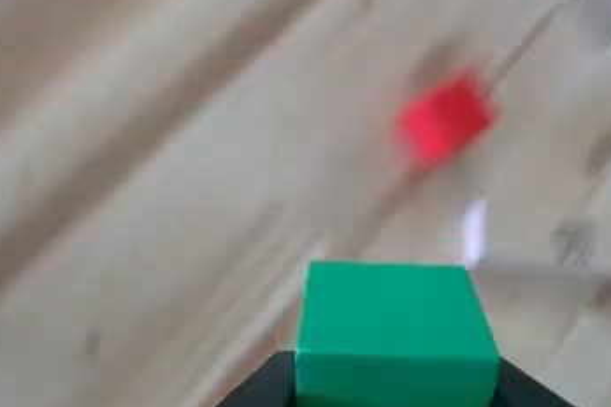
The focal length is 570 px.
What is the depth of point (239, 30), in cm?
26.0
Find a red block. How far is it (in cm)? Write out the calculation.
Position in the image: (448, 118)
Opposite edges: (408, 143), (485, 100)
Size in pixels = sqrt((485 - 408)**2 + (143 - 100)**2) = 88 px
Real size ~ 4.1 cm
Depth = focal length * real size / size in pixels = 570 * 4.1 / 88 = 26.6 cm
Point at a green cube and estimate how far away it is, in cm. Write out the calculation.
Position in the image: (397, 367)
Opposite edges: (295, 375), (496, 384)
Size in pixels = sqrt((496 - 295)**2 + (384 - 375)**2) = 201 px
Real size ~ 3.0 cm
Depth = focal length * real size / size in pixels = 570 * 3.0 / 201 = 8.5 cm
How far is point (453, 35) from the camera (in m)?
0.302
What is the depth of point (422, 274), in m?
0.106
